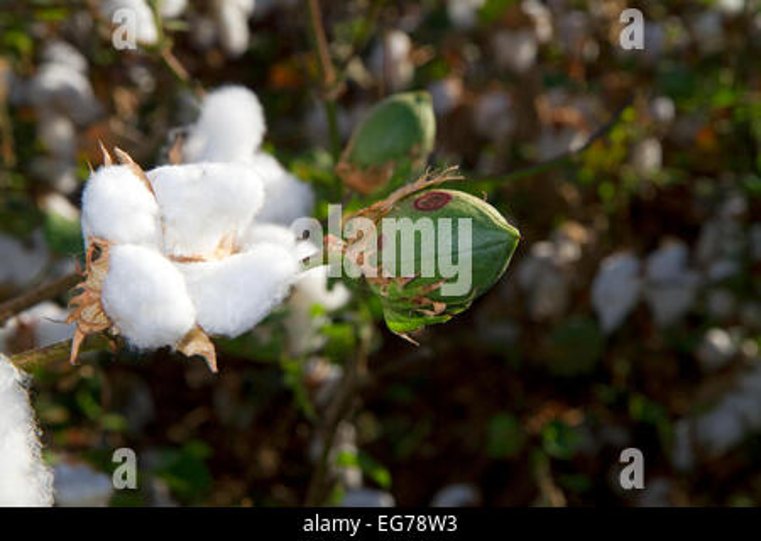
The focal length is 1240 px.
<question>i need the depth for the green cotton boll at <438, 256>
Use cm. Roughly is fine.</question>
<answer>33</answer>
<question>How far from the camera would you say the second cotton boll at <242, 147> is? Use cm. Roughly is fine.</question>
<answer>40</answer>
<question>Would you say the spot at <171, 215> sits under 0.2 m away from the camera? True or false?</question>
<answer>False.</answer>
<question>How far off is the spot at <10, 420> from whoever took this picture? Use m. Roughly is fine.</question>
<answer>0.30</answer>
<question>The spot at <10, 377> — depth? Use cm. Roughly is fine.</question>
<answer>30</answer>
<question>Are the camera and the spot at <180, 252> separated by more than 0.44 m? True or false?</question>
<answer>False.</answer>
